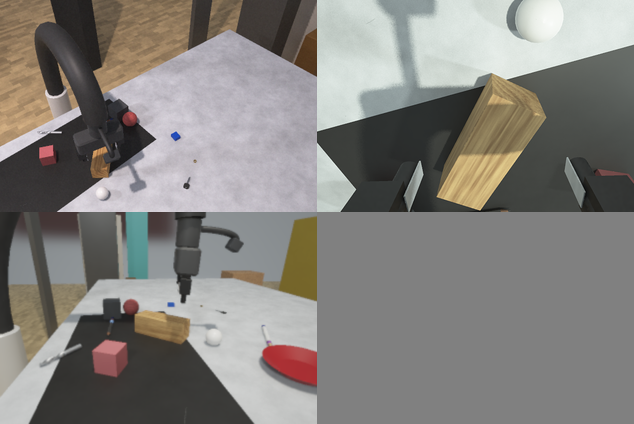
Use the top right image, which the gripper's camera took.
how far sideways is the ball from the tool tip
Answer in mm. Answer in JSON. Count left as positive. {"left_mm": -36}
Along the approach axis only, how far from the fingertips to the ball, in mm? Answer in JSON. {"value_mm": 64}
